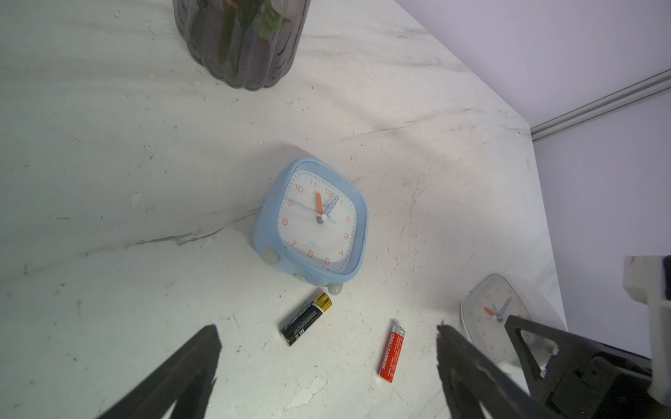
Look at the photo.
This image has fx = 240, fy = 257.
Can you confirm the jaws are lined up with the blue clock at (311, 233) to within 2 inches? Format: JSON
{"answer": true}
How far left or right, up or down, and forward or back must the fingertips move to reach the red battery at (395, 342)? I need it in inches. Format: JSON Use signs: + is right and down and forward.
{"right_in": 2.6, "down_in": 5.5, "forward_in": 3.7}
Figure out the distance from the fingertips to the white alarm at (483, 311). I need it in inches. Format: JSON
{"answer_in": 10.4}
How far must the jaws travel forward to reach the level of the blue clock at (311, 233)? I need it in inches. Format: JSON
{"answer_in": 4.0}
